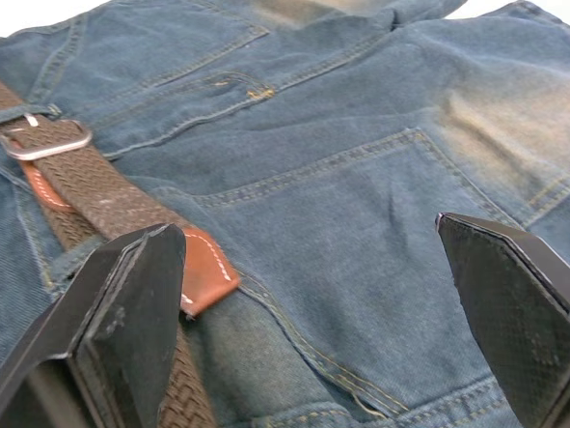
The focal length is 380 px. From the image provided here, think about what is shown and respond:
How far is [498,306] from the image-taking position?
7.7 cm

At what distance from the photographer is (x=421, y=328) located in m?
0.176

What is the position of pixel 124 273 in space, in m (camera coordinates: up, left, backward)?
(-0.011, 0.029, -0.068)

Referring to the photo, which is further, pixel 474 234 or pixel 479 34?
pixel 479 34

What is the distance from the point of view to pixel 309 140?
0.822 feet

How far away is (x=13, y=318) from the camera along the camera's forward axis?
166 millimetres

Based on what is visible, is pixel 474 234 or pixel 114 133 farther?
pixel 114 133

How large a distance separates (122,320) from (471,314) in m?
0.076

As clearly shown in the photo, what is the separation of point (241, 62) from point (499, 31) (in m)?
0.227

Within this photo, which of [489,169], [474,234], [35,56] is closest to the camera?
[474,234]

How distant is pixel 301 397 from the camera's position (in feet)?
0.481

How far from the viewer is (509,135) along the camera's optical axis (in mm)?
255

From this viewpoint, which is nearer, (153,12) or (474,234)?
(474,234)

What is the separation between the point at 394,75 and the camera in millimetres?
285

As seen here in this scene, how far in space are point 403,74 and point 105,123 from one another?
0.731 feet

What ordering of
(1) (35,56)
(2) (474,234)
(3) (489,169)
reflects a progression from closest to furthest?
(2) (474,234), (3) (489,169), (1) (35,56)

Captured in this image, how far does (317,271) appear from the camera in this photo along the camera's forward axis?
194mm

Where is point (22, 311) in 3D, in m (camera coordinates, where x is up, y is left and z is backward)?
(-0.043, 0.117, -0.168)

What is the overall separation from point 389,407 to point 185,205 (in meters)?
0.139

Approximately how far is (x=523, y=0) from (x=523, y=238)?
0.398 meters

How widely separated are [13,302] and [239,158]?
139 millimetres

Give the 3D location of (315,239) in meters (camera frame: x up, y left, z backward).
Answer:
(-0.013, -0.017, -0.206)

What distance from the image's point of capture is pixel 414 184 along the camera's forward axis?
0.748 feet
